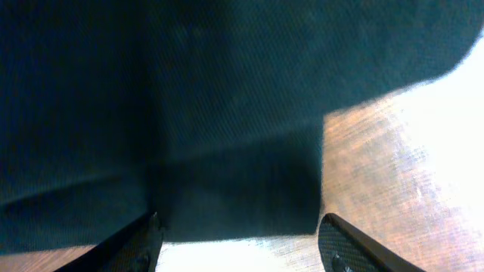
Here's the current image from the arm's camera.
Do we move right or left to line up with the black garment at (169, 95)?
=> left
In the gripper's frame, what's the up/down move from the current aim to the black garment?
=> up 2.0 in
